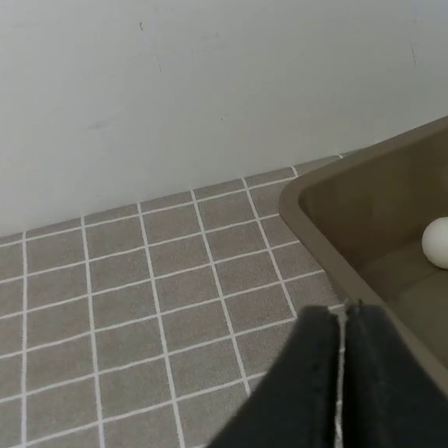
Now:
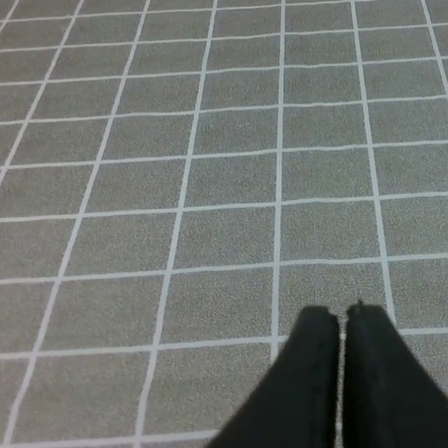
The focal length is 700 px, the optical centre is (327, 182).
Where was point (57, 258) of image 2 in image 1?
out of view
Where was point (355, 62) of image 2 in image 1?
[159, 356]
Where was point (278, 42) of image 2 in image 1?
[88, 344]
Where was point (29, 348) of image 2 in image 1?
out of view
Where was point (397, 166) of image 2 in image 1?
out of view
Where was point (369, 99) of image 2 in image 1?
[175, 398]
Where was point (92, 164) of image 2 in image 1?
out of view
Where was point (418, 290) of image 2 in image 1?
out of view
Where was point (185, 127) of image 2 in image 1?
out of view
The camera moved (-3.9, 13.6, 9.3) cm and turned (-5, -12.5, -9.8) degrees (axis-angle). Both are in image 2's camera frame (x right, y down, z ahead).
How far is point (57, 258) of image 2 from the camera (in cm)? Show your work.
In image 1: out of view, so can't triangulate
Depth ~ 31.4 cm
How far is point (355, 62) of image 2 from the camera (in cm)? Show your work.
In image 1: (159, 356)
Lens distortion: small
With the camera's turn undone = (159, 356) rotated by (5, 12.5, 9.8) degrees = (295, 271)
Parallax in y = 271 - 62 = 209 px
Pixels from centre = 271 - 182 = 89 px
Depth = (focal length * move down - pixels from centre * move ahead) / parallax = (700 * 13.6 - 89 * 9.3) / 209 = (9520 - 827.7) / 209 = 8692.3 / 209 = 41.6 cm
